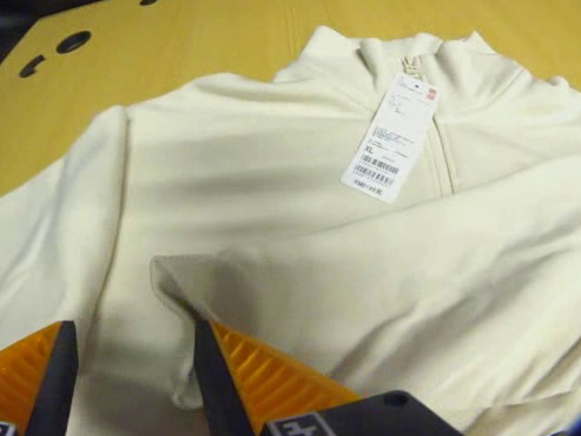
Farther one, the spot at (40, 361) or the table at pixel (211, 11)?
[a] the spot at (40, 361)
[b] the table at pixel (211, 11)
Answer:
[b]
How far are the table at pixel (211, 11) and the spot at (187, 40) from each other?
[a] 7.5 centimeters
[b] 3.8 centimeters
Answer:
[a]
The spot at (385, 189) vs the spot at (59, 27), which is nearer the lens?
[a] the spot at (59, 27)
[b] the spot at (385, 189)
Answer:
[b]
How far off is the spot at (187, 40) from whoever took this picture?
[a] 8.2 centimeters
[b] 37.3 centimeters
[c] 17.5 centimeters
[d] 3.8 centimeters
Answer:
[b]
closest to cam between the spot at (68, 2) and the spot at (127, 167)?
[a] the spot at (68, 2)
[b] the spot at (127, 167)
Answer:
[b]
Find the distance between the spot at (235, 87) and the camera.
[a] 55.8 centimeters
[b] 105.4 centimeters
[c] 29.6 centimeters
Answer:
[c]
